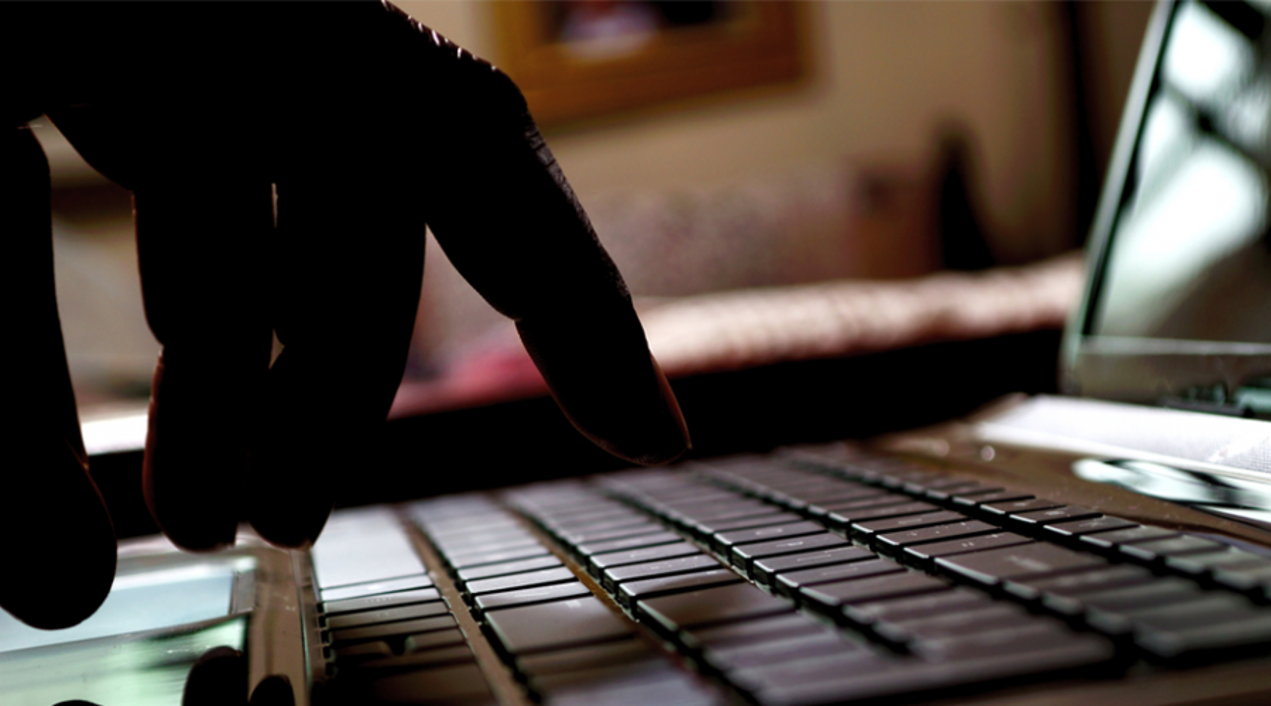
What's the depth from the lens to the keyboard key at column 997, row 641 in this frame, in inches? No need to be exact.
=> Around 5 in
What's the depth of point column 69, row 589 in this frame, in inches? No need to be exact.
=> Around 6 in
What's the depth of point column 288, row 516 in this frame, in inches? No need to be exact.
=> Around 7 in
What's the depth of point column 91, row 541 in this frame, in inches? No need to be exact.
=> Around 6 in
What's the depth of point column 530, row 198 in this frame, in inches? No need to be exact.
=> Around 7 in
